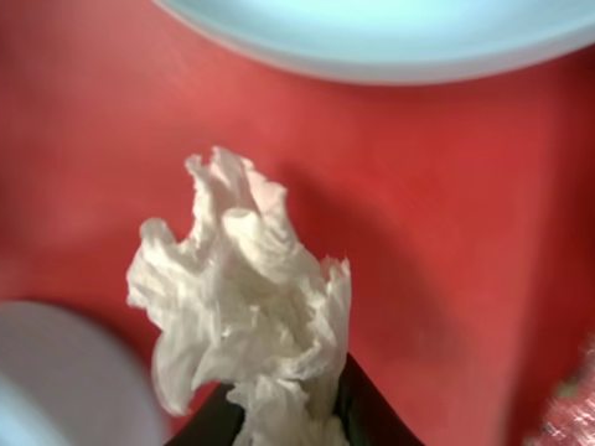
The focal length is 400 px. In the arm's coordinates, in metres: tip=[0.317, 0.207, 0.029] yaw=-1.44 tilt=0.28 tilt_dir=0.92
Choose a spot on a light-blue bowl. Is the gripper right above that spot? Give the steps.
Light-blue bowl: at (351, 41)
Spot straight below the gripper: (295, 369)
Gap right in the picture ≈ 0.009 m
Gap up in the picture ≈ 0.076 m
Picture right, in the arm's axes = (cos(yaw), sin(yaw)) = (cos(-1.44), sin(-1.44)) = (0.130, -0.991)
Picture up, in the arm's axes = (-sin(yaw), cos(yaw)) = (0.991, 0.130)
Move = gap right × picture right + gap up × picture up = 0.009 × (0.130, -0.991) + 0.076 × (0.991, 0.130) = (0.076, 0.001) m
Target = tip + move = (0.317, 0.207) + (0.076, 0.001) = (0.393, 0.208) m
Length of the move = √(0.076² + 0.001²) = 0.076 m
Lined up (within 0.02 m)? 0.076 ≥ 0.02, so no
